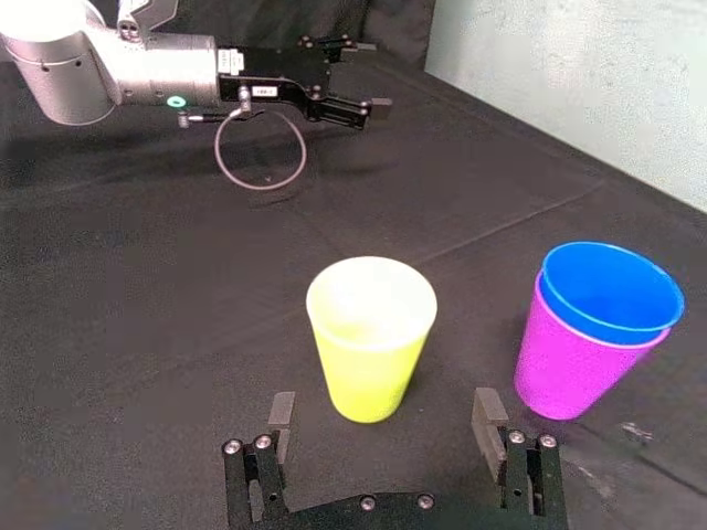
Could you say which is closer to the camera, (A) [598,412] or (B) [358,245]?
(A) [598,412]

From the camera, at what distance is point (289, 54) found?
38.4 cm

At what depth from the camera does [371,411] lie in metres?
0.243

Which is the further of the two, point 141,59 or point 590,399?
point 141,59

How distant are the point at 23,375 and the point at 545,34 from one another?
36.68 inches

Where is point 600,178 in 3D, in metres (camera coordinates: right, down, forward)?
(0.266, -0.103, 0.473)

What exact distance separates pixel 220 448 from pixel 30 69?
0.307 m

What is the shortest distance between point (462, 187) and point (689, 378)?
0.844ft

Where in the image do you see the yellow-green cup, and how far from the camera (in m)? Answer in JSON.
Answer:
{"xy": [370, 332], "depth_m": 0.256}

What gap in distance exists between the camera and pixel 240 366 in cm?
28.1

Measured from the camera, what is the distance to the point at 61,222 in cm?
38.7

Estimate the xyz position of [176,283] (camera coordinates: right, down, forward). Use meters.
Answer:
(-0.141, 0.009, 0.336)

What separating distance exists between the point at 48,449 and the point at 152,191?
0.264 metres

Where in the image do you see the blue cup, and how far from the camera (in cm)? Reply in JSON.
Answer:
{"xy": [610, 289], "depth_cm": 24.4}

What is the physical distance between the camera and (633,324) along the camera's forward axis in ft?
0.763

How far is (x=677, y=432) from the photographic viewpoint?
254mm

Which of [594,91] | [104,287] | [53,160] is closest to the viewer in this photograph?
[104,287]

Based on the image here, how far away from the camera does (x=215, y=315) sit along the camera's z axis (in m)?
0.313

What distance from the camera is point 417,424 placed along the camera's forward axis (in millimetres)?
255
